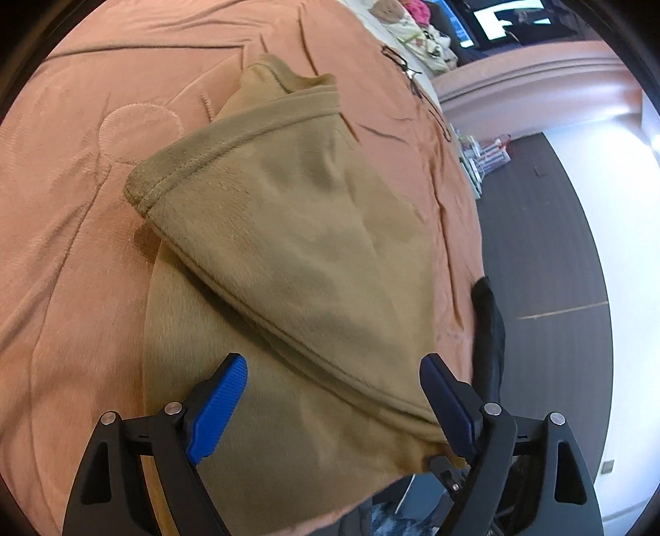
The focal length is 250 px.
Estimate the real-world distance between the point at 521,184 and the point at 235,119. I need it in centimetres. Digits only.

186.0

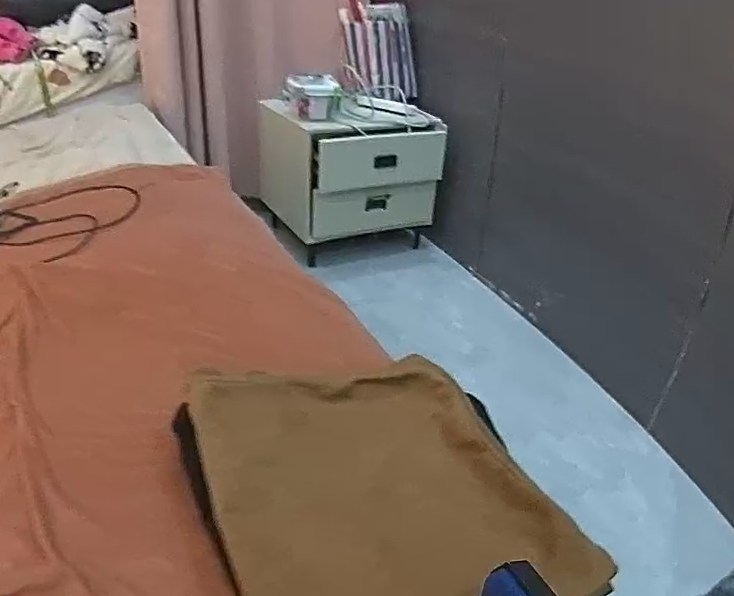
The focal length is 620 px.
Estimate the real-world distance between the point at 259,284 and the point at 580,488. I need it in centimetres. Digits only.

71.8

